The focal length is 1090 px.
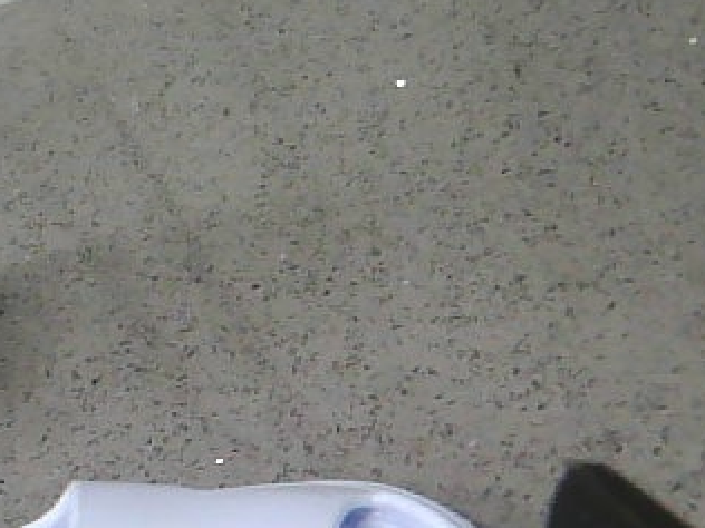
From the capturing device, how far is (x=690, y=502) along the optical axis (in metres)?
0.32

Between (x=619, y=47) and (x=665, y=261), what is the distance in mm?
113

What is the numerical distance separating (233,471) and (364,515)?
0.220 ft

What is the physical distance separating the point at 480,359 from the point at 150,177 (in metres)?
0.20

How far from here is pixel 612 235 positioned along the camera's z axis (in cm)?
38.8

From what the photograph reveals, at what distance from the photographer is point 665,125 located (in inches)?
16.26

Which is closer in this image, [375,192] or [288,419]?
[288,419]

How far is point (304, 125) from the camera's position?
481mm

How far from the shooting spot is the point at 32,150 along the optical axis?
21.17 inches

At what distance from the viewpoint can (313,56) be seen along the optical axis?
1.680ft

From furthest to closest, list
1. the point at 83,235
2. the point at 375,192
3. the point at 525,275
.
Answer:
1. the point at 83,235
2. the point at 375,192
3. the point at 525,275

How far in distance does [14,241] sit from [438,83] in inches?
8.08

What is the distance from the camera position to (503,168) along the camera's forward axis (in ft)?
1.39

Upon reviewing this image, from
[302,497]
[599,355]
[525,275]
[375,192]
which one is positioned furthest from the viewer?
[375,192]

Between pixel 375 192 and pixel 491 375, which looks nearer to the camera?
pixel 491 375

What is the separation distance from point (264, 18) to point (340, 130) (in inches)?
4.23

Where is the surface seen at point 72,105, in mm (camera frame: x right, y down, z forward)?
(-144, -82, 553)

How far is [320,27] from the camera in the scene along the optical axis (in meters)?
0.53

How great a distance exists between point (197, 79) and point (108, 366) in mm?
171

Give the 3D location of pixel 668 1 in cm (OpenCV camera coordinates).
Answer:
(12.6, -10.6, 45.7)

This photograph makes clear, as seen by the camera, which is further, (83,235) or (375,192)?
(83,235)

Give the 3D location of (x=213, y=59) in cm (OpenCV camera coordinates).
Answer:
(-6.9, -10.2, 53.8)

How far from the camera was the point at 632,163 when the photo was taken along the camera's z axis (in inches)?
15.98
